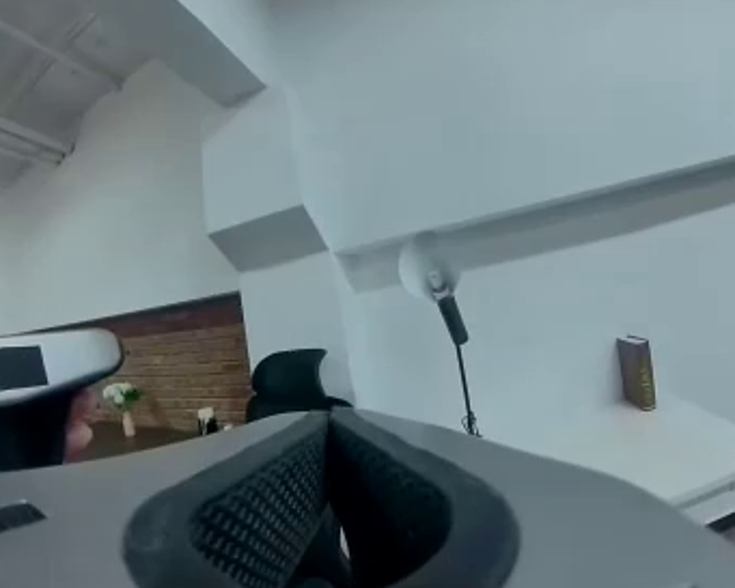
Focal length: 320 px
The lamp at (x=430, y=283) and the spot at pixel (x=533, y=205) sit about 50.3 centimeters from each other.
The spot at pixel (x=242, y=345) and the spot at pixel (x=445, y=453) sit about 148.8 centimeters from each other.
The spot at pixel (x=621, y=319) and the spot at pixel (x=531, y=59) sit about 96.7 centimeters from each other.
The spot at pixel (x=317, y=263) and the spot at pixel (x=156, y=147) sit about 130.4 centimeters from each other.
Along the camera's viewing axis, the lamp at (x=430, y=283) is 76.0 centimeters out.
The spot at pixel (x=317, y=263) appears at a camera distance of 112.6 centimeters.
